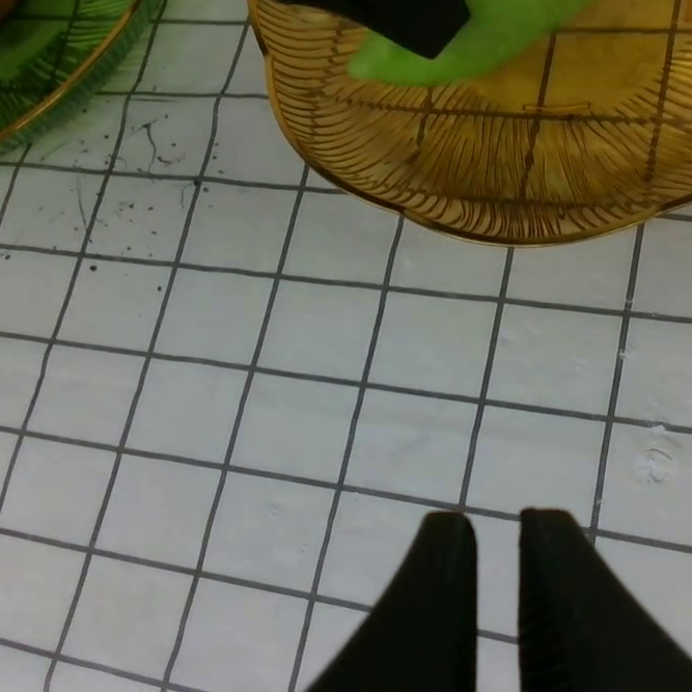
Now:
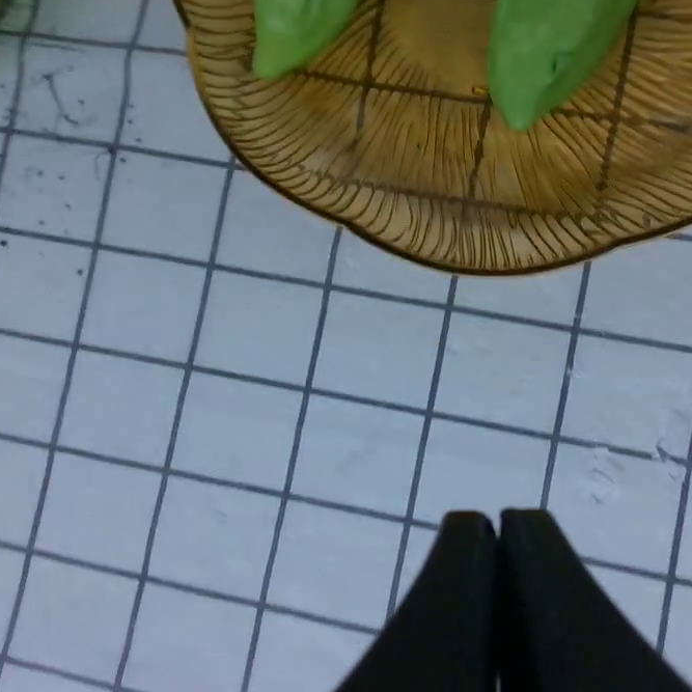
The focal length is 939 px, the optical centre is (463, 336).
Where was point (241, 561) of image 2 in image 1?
[294, 554]
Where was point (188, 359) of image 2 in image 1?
[252, 362]
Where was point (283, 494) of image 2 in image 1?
[337, 486]
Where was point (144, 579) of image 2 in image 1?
[199, 575]
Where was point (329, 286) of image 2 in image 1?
[386, 288]
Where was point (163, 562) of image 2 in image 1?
[218, 558]
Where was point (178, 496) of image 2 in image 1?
[236, 491]
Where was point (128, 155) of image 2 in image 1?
[210, 185]
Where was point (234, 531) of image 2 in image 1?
[289, 524]
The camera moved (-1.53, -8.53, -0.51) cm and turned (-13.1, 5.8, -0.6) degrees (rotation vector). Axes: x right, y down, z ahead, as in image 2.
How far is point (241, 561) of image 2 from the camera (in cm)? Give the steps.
Same point in image 1: (294, 554)
Lens distortion: small
Corrected for the turn = (294, 554) rotated by (13.1, -5.8, 0.6) degrees = (198, 336)
Parallax in y = 336 - 561 = -225 px
Pixels from centre = 336 - 336 = 0 px
Depth = (focal length × move down - pixels from centre × move ahead) / parallax = (939 × (-8.53) - 0 × (-0.51)) / (-225) = (-8009.67 - 0) / (-225) = -8009.67 / (-225) = 35.6 cm
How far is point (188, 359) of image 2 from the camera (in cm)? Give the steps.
Same point in image 1: (252, 362)
Lens distortion: small
Corrected for the turn = (252, 362) rotated by (13.1, -5.8, 0.6) degrees = (144, 139)
Parallax in y = 139 - 359 = -220 px
Pixels from centre = 139 - 336 = -197 px
Depth = (focal length × move down - pixels from centre × move ahead) / parallax = (939 × (-8.53) - (-197) × (-0.51)) / (-220) = (-8009.67 - 100.47) / (-220) = -8110.14 / (-220) = 36.9 cm
